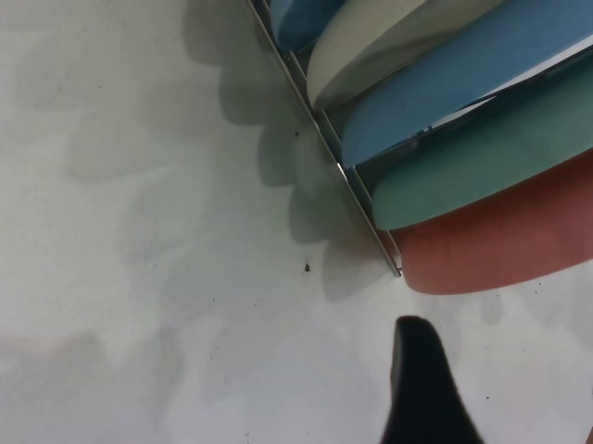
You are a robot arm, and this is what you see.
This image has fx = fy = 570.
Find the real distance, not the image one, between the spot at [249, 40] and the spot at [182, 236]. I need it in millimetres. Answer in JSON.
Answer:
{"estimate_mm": 124}
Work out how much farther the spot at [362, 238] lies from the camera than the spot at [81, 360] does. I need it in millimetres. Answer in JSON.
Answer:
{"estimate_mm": 110}
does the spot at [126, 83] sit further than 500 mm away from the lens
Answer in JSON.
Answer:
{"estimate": false}
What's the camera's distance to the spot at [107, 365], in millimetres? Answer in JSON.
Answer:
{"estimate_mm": 245}
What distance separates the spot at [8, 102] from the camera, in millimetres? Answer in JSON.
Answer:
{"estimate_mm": 242}
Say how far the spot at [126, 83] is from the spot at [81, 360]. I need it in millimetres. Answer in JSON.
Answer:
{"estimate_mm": 131}
